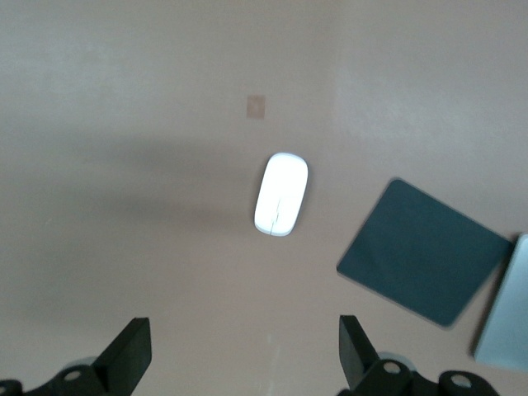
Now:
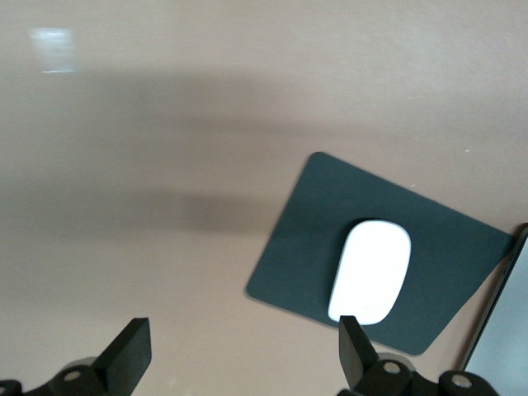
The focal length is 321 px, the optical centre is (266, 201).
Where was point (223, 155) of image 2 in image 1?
[338, 174]
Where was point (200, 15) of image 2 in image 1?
[340, 95]
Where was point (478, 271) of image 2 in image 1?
[489, 264]
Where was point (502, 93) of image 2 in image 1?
[502, 153]
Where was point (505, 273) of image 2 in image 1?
[507, 266]
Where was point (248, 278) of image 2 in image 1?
[340, 259]
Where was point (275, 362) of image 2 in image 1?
hidden
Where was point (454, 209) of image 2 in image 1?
[474, 220]
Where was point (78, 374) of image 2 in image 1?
on the gripper
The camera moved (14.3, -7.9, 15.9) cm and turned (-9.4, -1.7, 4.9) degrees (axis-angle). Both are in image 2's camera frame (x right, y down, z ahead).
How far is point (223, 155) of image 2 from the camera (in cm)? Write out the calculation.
In image 1: (338, 174)
Lens distortion: small
With the camera's turn undone = (338, 174) rotated by (9.4, 1.7, -4.9) degrees = (345, 113)
Parallax in x = 345 - 223 = 122 px
Pixels from centre = 345 - 266 = 79 px
Depth = (focal length * move right - pixels from centre * move ahead) / parallax = (321 * 14.3 - 79 * 15.9) / 122 = (4590.3 - 1256.1) / 122 = 3334.2 / 122 = 27.3 cm
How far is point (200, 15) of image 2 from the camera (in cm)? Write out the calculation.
In image 1: (340, 95)
Lens distortion: small
With the camera's turn undone = (340, 95) rotated by (9.4, 1.7, -4.9) degrees = (344, 25)
Parallax in x = 344 - 200 = 144 px
Pixels from centre = 344 - 266 = 78 px
Depth = (focal length * move right - pixels from centre * move ahead) / parallax = (321 * 14.3 - 78 * 15.9) / 144 = (4590.3 - 1240.2) / 144 = 3350.1 / 144 = 23.3 cm
